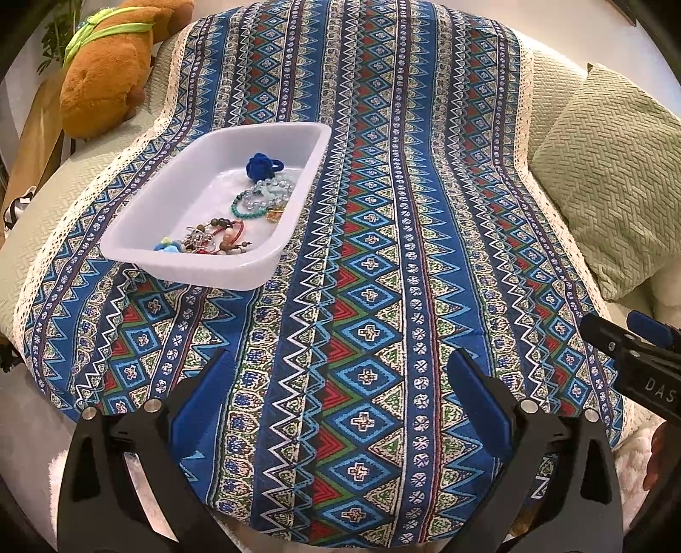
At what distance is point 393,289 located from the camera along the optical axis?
0.771 feet

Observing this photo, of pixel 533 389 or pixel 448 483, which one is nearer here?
pixel 448 483

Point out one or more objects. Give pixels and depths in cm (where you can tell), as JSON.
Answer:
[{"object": "patterned blue cloth", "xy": [382, 255], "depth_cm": 26.2}, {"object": "brown plush toy", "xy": [106, 72]}, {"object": "white plastic tray", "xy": [144, 221], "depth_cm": 23.5}, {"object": "blue fabric flower tie", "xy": [261, 164]}]

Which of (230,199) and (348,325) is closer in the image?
(348,325)

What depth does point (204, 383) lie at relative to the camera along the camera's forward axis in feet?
0.260

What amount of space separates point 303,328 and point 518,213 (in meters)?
0.350

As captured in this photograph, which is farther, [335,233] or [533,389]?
[335,233]

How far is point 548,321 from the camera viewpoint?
20.4 centimetres

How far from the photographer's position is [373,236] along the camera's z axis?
0.280 m

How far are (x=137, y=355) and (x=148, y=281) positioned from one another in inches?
3.22

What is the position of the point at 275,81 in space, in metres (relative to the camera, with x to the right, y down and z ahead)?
(-0.120, -0.369, 0.381)

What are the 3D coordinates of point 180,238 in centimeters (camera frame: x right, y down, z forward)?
(-19.5, -4.8, 27.7)

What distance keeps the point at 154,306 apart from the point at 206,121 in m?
0.400

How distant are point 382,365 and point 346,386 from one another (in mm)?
32

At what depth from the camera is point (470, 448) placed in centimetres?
14.2

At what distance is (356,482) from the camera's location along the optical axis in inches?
5.32

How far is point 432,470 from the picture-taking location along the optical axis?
0.444 ft

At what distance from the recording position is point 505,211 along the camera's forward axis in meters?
0.321
